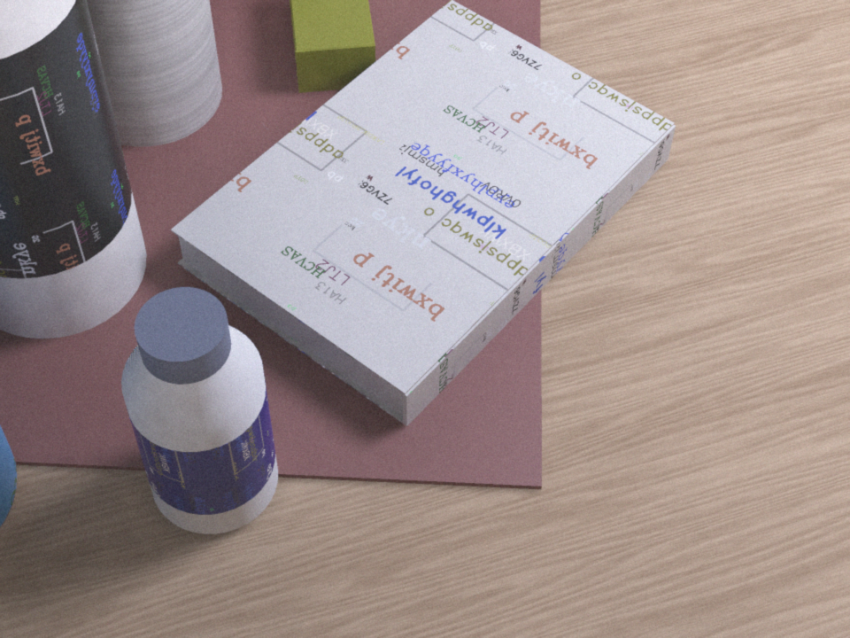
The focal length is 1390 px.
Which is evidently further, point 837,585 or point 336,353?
point 336,353

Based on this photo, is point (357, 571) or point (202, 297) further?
point (357, 571)

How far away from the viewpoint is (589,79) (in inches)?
24.72

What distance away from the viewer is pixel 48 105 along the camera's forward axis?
47.5 centimetres

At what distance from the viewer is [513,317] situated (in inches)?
22.67

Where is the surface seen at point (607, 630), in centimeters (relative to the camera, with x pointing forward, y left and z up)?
(49.7, -6.6, -11.2)

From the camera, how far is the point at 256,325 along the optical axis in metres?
0.572

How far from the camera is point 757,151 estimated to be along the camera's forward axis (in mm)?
637

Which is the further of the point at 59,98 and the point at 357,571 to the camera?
the point at 357,571

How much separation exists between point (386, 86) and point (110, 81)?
121mm

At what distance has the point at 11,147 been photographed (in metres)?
0.479

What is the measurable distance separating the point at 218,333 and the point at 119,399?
0.120 meters

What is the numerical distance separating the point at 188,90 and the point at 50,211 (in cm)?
12.7

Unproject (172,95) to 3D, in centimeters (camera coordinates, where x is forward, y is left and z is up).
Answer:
(61.2, 11.2, 9.9)

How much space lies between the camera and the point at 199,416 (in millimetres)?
457

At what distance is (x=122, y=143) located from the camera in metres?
0.631

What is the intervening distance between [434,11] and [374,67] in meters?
0.074
